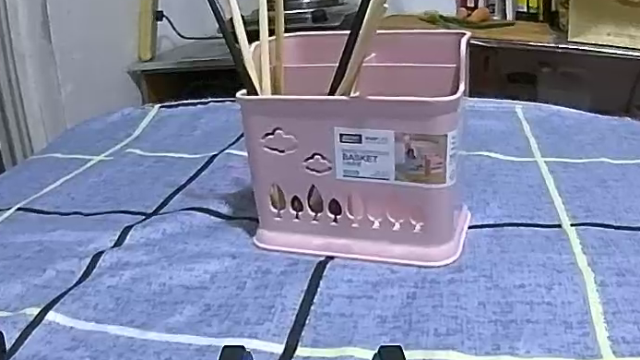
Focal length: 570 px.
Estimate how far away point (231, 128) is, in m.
0.681
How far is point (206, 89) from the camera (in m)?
1.589
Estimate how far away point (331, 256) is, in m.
0.380
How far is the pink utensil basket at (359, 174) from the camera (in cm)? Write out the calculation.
Physical size ≈ 13.9 cm
Opposite edges: (246, 149), (457, 148)
Size in the image = sqrt((457 - 246)^2 + (149 - 148)^2) = 211 px
Depth = focal length * physical size / size in the image = 570 * 13.9 / 211 = 37.5 cm
